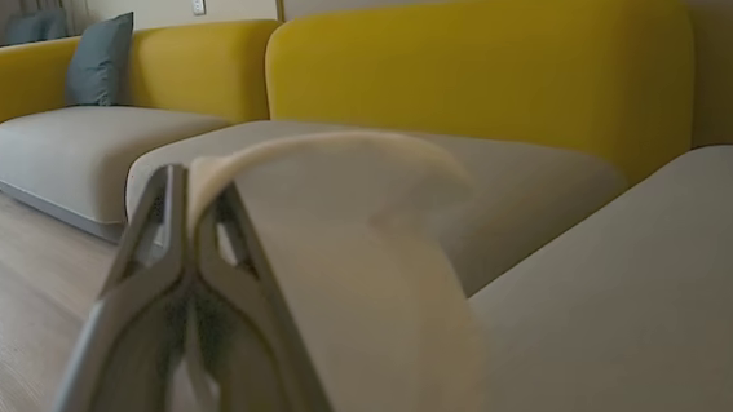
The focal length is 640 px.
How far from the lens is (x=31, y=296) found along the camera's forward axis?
1604 millimetres

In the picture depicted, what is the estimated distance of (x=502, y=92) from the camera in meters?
1.508

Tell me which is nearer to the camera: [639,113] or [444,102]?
[639,113]

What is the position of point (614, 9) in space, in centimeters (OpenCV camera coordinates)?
(48.0, -39.3, 134.0)

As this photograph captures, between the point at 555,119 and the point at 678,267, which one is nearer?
the point at 678,267

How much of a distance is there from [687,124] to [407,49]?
605mm

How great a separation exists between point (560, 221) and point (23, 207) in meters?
1.997

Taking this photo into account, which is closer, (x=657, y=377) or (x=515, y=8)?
(x=657, y=377)

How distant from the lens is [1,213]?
2227mm

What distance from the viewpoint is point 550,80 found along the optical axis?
1.432 meters

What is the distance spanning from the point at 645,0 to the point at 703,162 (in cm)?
35.6

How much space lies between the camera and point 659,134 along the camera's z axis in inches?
55.19

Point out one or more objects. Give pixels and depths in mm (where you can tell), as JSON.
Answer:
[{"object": "yellow-backed sofa", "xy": [475, 61], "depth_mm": 1527}, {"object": "white cloth", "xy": [358, 267]}]

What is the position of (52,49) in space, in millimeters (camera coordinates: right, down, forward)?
(-1361, -671, 2492)

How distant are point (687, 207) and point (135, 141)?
1.382 metres

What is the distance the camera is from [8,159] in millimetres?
2212

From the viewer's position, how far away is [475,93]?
5.080ft

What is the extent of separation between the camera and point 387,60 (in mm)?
1676
